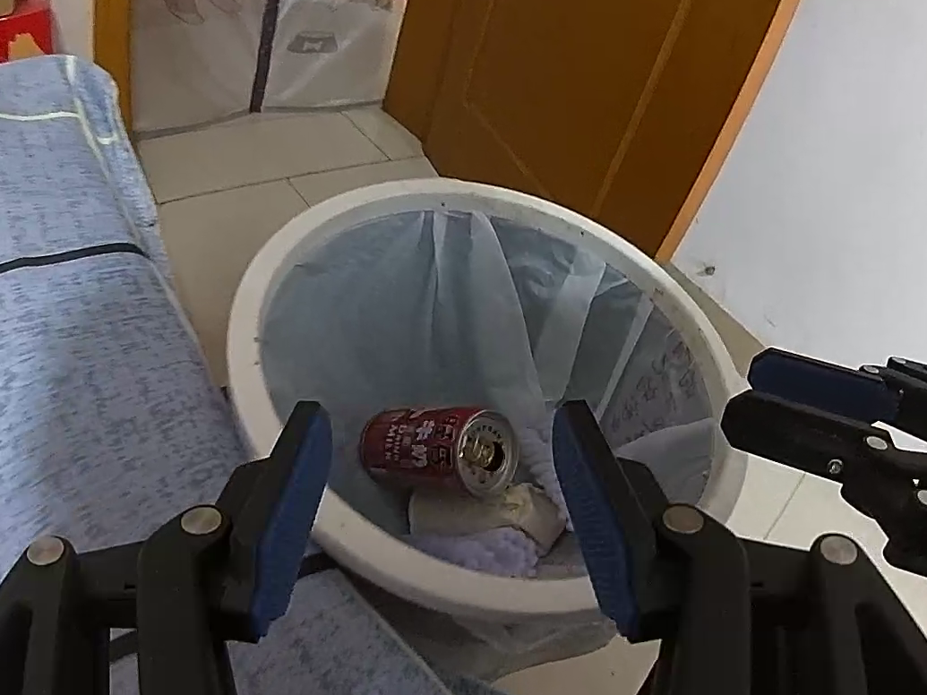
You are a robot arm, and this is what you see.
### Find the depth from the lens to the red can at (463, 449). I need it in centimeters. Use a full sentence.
In this image, the depth of the red can at (463, 449) is roughly 27.4 centimeters.

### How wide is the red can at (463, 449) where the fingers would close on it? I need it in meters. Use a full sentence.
The span of the red can at (463, 449) from edge to edge is 0.044 meters.

